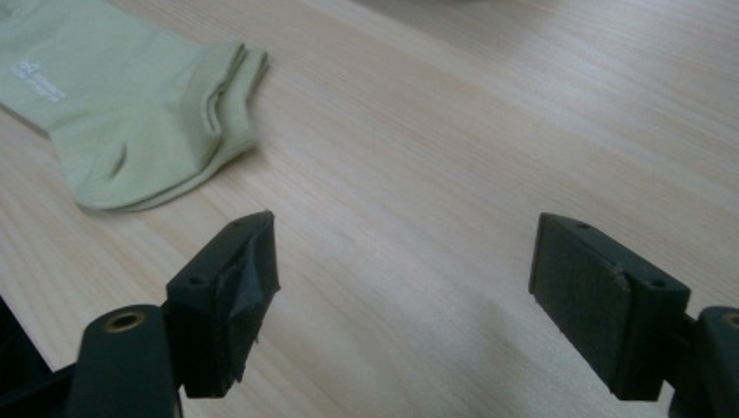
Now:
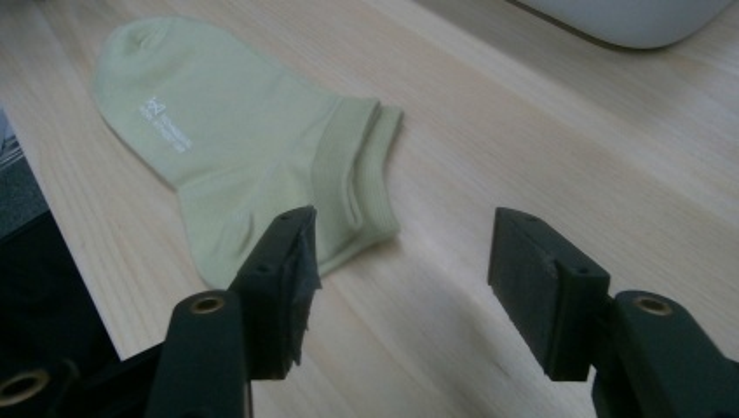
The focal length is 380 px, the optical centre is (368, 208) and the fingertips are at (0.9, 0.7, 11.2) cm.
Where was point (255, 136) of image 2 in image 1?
[128, 83]
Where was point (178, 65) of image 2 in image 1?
[51, 30]
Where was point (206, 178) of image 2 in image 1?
[80, 121]
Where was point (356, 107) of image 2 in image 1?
[222, 49]
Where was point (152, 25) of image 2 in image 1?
out of view
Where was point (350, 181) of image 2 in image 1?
[212, 102]
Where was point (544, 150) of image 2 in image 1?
[391, 74]
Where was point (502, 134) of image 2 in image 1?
[356, 65]
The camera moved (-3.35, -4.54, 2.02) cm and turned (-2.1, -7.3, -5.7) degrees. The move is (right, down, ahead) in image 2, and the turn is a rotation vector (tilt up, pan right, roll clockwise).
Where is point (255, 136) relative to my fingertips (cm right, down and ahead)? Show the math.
Same point in image 1: (128, 83)
Lens distortion: small
Without the rotation = (128, 83) rotated by (2.1, 7.3, 5.7) degrees = (201, 56)
Parallax in y = 56 − 136 = -80 px
Pixels from centre = 56 − 208 = -152 px
Depth = (focal length × move down − pixels from centre × move ahead) ÷ parallax = (380 × (-4.54) − (-152) × 2.02) ÷ (-80) = (-1725.2 − (-307.04)) ÷ (-80) = -1418.16 ÷ (-80) = 17.7 cm
Right of the camera = (x − centre x) × depth ÷ focal length = (255 − 368) × 17.7 ÷ 380 = -5.3 cm
Down from the camera = (y − centre y) × depth ÷ focal length = (136 − 208) × 17.7 ÷ 380 = -3.4 cm
Offset = (right, down, depth) − fingertips = (-5.3, -3.4, 17.7) − (0.9, 0.7, 11.2) = (-6.2, -4.1, 6.5) cm
Between the fingers? no
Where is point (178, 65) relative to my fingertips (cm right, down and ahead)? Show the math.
Same point in image 1: (51, 30)
Lens distortion: small
Without the rotation = (51, 30) rotated by (2.1, 7.3, 5.7) degrees = (139, 3)
Parallax in y = 3 − 65 = -62 px
Pixels from centre = 3 − 208 = -205 px
Depth = (focal length × move down − pixels from centre × move ahead) ÷ parallax = (380 × (-4.54) − (-205) × 2.02) ÷ (-62) = (-1725.2 − (-414.1)) ÷ (-62) = -1311.1 ÷ (-62) = 21.1 cm
Right of the camera = (x − centre x) × depth ÷ focal length = (178 − 368) × 21.1 ÷ 380 = -10.6 cm
Down from the camera = (y − centre y) × depth ÷ focal length = (65 − 208) × 21.1 ÷ 380 = -7.9 cm
Offset = (right, down, depth) − fingertips = (-10.6, -7.9, 21.1) − (0.9, 0.7, 11.2) = (-11.5, -8.6, 9.9) cm
Between the fingers? no
